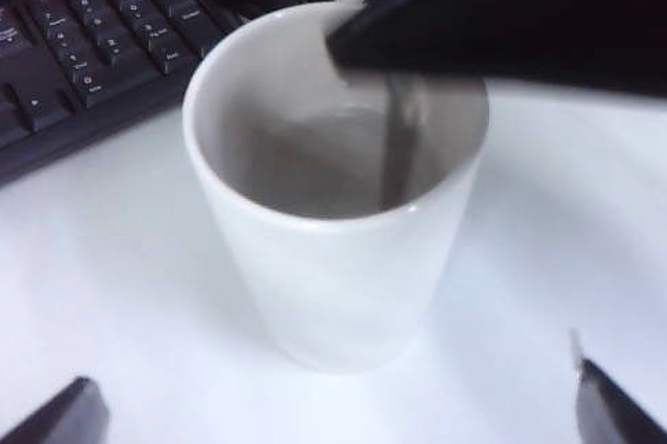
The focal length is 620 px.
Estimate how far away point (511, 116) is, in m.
0.339
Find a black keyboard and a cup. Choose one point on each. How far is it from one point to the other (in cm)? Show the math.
Black keyboard: at (40, 66), depth ~ 31.0 cm
Cup: at (343, 261), depth ~ 16.1 cm
Difference across the image ~ 17.5 cm
Depth difference = 31.0 - 16.1 = 14.9 cm
Distance = sqrt(difference across the image**2 + depth difference**2) = sqrt(17.5**2 + 14.9**2) = 23.0 cm
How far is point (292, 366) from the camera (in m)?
0.251
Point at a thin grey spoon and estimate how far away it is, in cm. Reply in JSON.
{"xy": [396, 144], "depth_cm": 22.8}
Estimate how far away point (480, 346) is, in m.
0.259
